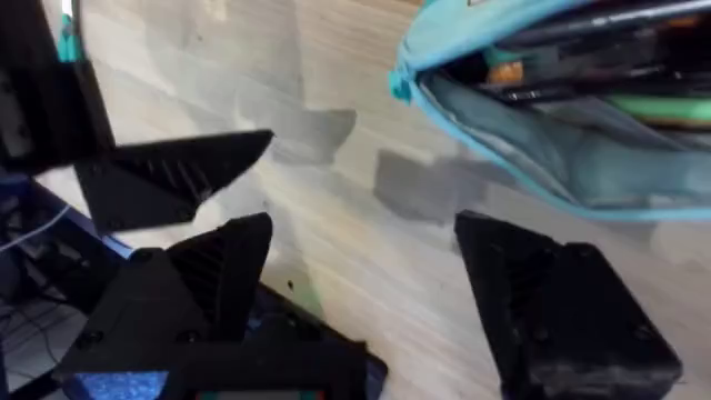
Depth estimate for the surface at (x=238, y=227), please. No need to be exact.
Roughly 17 centimeters
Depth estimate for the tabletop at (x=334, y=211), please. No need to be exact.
Roughly 35 centimeters
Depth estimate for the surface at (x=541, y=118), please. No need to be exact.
Roughly 21 centimeters
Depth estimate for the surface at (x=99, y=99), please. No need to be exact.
Roughly 23 centimeters
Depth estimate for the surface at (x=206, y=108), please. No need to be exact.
Roughly 39 centimeters
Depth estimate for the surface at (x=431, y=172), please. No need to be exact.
Roughly 30 centimeters
